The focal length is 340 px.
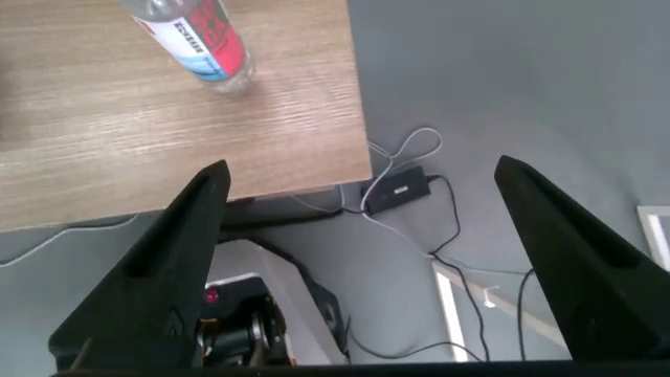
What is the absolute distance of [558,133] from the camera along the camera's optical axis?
3.748ft

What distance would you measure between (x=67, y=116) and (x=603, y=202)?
1.401 meters

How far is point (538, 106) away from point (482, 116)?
19.9 centimetres

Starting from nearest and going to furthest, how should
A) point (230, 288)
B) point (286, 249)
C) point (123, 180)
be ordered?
point (123, 180) < point (230, 288) < point (286, 249)

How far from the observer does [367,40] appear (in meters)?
1.151

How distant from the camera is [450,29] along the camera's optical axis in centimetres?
116.3

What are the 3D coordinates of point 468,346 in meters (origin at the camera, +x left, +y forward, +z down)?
(-0.421, 1.073, 0.503)

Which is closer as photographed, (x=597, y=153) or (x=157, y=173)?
(x=157, y=173)

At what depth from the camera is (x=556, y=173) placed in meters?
1.132

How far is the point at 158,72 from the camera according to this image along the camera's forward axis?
36.8cm

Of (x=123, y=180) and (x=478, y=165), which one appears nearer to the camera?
(x=123, y=180)

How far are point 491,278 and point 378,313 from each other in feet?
1.240

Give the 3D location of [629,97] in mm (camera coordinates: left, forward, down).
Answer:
(-1000, 1159, -298)

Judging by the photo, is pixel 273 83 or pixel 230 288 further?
pixel 230 288

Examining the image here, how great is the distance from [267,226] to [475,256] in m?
0.668

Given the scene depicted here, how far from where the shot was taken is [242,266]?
0.831m

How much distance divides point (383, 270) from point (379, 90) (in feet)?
1.915

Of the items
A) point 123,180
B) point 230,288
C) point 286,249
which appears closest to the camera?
point 123,180

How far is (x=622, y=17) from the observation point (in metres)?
1.182

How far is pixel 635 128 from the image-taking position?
1.151 meters

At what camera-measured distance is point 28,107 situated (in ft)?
1.187

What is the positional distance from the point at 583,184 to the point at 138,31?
129.3cm

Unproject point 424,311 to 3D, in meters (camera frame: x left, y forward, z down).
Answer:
(-0.285, 1.085, 0.397)
